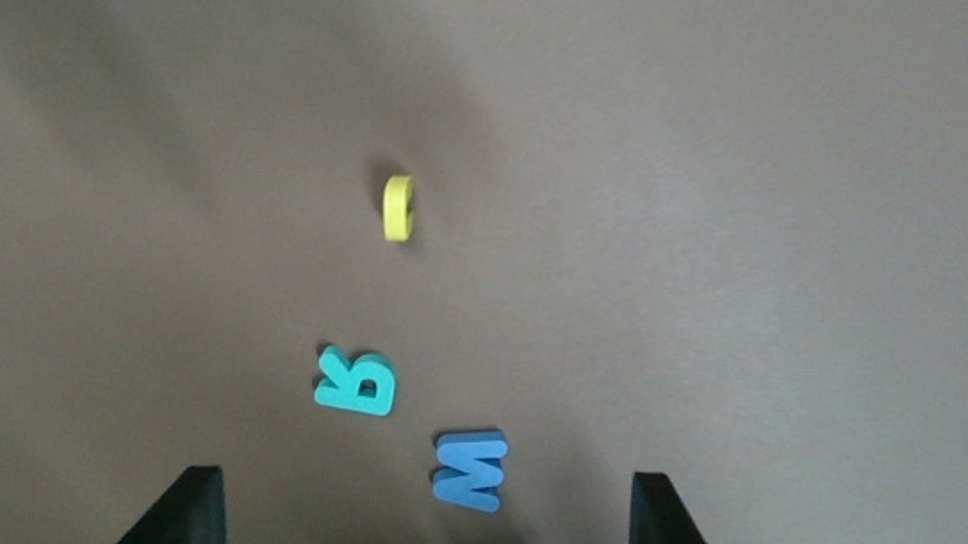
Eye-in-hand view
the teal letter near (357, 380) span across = 0.033 m
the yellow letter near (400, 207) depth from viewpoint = 0.264 m
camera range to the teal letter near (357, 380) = 0.300 m
